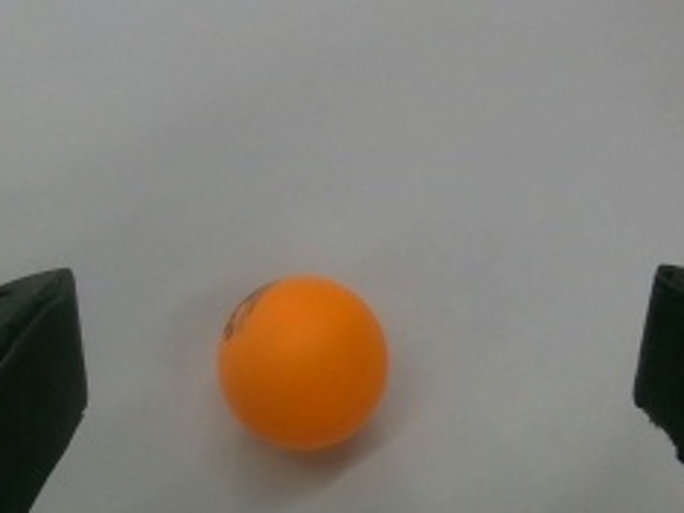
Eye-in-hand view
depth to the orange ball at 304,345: 0.134 meters
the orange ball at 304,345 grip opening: 0.037 meters
